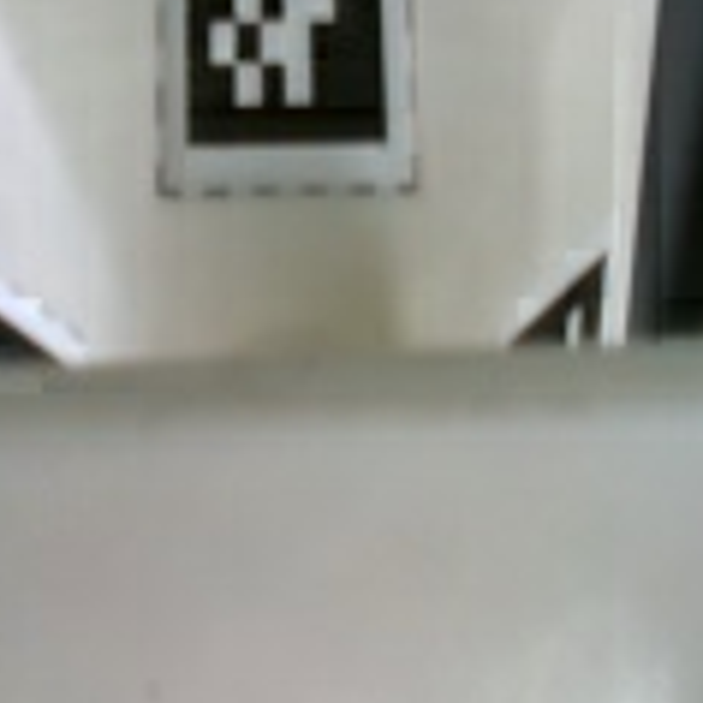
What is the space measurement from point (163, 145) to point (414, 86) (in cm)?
2.9

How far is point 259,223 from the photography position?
0.356 feet

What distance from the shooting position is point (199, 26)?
0.105 meters

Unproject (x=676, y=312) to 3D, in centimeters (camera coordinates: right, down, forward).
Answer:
(4.3, -0.3, 13.4)

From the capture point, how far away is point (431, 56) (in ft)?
0.360

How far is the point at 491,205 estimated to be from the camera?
11.4cm

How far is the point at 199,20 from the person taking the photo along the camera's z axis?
105mm

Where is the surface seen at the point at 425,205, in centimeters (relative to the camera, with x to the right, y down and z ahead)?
(0.9, -1.0, 11.2)

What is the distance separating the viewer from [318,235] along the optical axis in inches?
4.32

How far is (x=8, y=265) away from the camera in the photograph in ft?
0.354

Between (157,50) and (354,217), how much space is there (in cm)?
2.5

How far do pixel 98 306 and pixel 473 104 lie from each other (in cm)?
4.6

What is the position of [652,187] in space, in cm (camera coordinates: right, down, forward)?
(3.9, -1.2, 12.7)

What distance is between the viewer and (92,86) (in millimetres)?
105

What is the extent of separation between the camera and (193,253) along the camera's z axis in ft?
0.355
